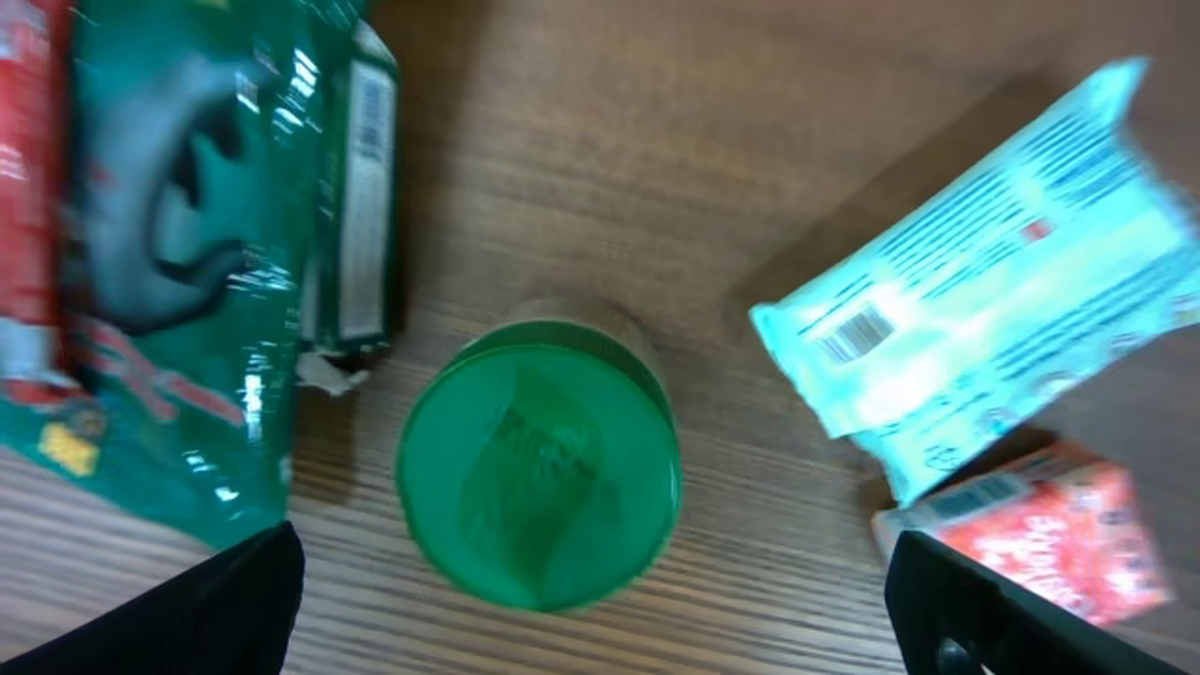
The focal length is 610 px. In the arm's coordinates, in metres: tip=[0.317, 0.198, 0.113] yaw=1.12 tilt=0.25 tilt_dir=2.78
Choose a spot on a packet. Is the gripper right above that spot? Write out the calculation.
Packet: at (1032, 278)
Where the gripper would land: (598, 462)
Error right in the image ≈ 0.124 m
Error up in the image ≈ 0.038 m
Image right, in the arm's axes = (cos(yaw), sin(yaw)) = (cos(1.12), sin(1.12)) = (0.436, 0.900)
Image up, in the arm's axes = (-sin(yaw), cos(yaw)) = (-0.900, 0.436)
Move = error right × image right + error up × image up = 0.124 × (0.436, 0.900) + 0.038 × (-0.900, 0.436) = (0.020, 0.128) m
Goal = tip + move = (0.317, 0.198) + (0.020, 0.128) = (0.337, 0.326) m
Distance to move = √(0.020² + 0.128²) = 0.130 m
Lined up (within 0.02 m)? 0.130 ≥ 0.02, so no
